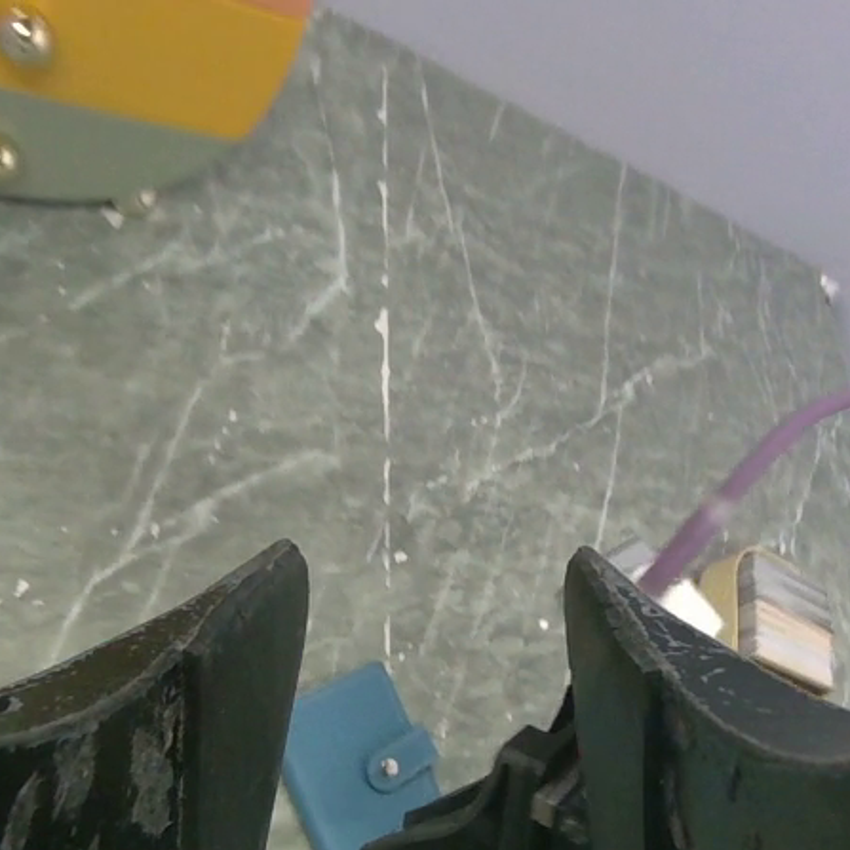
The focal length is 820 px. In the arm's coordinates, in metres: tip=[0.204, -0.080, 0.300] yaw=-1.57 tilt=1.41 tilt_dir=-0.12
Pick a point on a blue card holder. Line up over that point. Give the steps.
Blue card holder: pixel (360, 755)
Going straight down, the gripper lands at: (74, 750)
Offset right in the picture ~ 0.141 m
Offset up in the picture ~ 0.010 m
Picture right, in the arm's axes = (cos(yaw), sin(yaw)) = (cos(-1.57), sin(-1.57)) = (0.001, -1.000)
Picture up, in the arm's axes = (-sin(yaw), cos(yaw)) = (1.000, 0.001)
Move = offset right * picture right + offset up * picture up = 0.141 * (0.001, -1.000) + 0.010 * (1.000, 0.001) = (0.010, -0.141) m
Target = tip + move = (0.204, -0.080) + (0.010, -0.141) = (0.214, -0.221) m
Distance to move = sqrt(0.010**2 + (-0.141)**2) = 0.141 m
Lined up before moving (within 0.02 m)? 0.141 >= 0.02, so no
